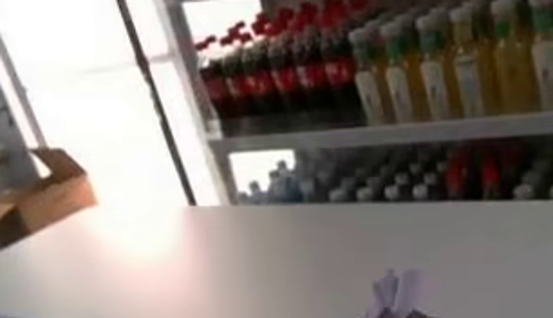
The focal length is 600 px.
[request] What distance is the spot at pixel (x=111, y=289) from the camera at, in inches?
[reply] 25.3 inches
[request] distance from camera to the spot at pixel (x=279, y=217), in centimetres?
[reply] 68.1 centimetres
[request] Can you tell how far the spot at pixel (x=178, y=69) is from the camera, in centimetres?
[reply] 243.6 centimetres
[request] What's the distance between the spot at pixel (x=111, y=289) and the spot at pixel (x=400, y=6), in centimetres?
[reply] 97.1 centimetres
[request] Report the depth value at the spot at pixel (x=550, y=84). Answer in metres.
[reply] 0.962 metres
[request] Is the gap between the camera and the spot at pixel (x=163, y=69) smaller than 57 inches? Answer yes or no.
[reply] no
